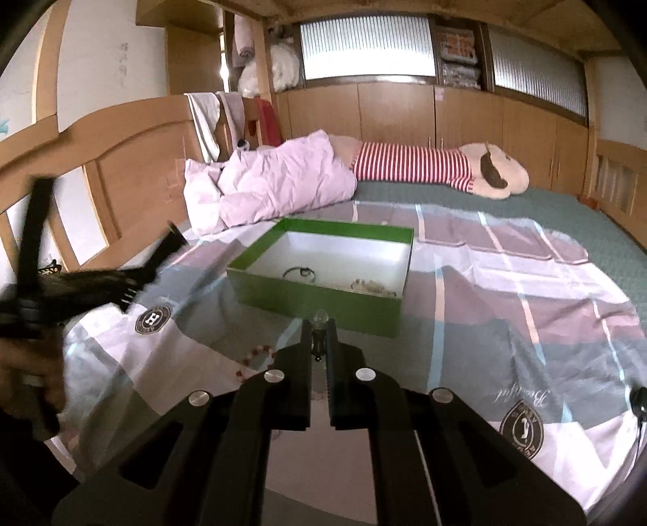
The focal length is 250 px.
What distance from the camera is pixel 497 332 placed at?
0.28 m

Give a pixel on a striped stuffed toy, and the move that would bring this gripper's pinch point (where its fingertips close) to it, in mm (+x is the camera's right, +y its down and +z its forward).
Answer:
(437,165), offset (491, -446, 775)

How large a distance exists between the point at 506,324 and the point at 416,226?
38.0cm

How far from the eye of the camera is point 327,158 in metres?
0.77

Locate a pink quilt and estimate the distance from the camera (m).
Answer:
(267, 185), 0.696 m

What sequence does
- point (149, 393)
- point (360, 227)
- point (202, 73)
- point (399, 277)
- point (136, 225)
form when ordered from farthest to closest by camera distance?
1. point (202, 73)
2. point (136, 225)
3. point (360, 227)
4. point (399, 277)
5. point (149, 393)

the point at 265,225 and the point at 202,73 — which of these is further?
the point at 202,73

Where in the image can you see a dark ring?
(303, 272)

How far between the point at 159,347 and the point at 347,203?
66.3 cm

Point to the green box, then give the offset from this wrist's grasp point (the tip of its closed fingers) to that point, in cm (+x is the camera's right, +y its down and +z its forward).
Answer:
(320,302), offset (-0.1, 1.5, 20.6)

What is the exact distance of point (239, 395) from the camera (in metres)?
0.06

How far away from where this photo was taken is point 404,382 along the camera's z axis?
261 millimetres

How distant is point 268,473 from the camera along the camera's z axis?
0.590 feet

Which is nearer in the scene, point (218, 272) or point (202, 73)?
point (218, 272)

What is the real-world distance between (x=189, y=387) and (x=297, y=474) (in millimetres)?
183

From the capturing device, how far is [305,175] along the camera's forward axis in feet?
2.40

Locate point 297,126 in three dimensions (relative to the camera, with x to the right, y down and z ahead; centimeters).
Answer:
(-12.5, -75.0, 121.3)

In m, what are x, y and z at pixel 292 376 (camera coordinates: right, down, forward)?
(-0.009, 0.037, 0.076)

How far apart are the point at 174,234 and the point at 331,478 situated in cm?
29.4

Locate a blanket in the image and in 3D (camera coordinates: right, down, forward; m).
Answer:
(506, 324), at (0.268, 0.087, 0.277)

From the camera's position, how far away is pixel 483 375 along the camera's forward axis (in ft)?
0.80

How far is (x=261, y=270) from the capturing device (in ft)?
1.56
